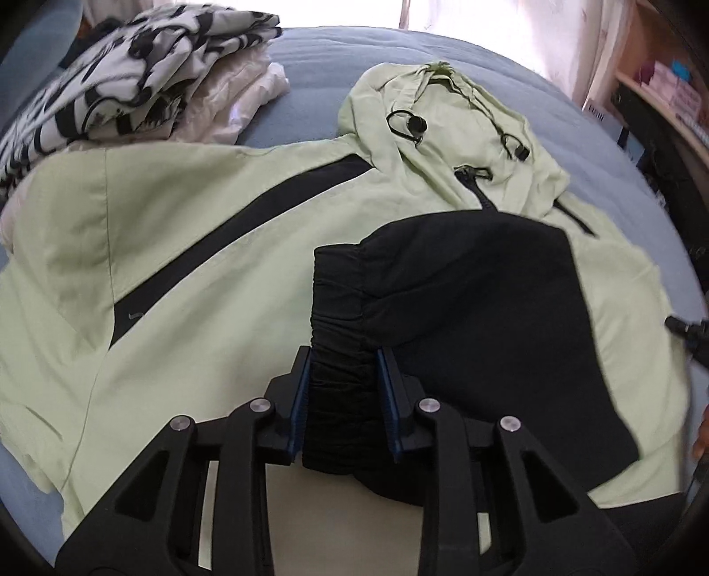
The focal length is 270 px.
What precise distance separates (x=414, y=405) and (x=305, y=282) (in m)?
0.10

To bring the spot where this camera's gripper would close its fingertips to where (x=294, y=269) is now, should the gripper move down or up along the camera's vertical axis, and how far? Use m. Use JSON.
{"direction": "up", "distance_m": 0.042}

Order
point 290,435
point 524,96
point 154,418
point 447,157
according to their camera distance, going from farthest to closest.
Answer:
point 524,96 → point 447,157 → point 154,418 → point 290,435

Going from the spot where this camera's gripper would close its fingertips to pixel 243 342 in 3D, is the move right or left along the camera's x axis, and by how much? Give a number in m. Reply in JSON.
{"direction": "left", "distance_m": 0.057}

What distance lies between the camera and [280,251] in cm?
16.3

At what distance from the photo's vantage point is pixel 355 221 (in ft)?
0.58

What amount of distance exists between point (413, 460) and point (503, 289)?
0.13 metres

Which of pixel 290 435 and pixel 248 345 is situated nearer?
pixel 290 435

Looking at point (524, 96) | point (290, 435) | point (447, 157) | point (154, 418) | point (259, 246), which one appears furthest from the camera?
point (524, 96)

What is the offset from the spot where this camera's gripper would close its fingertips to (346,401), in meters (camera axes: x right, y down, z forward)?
(-0.002, 0.020, -0.016)

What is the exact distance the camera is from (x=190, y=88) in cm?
16.2

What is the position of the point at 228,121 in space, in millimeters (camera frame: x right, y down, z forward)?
(-124, -163, 220)

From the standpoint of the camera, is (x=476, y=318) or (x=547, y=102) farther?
(x=547, y=102)

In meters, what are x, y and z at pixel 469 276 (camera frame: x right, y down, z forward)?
(0.070, -0.003, 0.149)

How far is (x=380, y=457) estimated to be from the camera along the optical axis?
114 mm

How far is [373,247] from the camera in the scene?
0.15m

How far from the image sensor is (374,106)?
0.24m

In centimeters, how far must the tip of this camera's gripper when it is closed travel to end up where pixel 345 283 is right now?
3.4

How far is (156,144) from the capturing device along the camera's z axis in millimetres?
148

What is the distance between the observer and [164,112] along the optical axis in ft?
0.48

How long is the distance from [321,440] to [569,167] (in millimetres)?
425

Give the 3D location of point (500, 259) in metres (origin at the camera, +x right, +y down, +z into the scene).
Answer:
(0.098, -0.014, 0.157)

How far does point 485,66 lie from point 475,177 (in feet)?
1.93

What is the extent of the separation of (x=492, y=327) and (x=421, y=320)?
0.05 m

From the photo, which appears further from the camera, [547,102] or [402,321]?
[547,102]

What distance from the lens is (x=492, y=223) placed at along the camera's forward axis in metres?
0.16
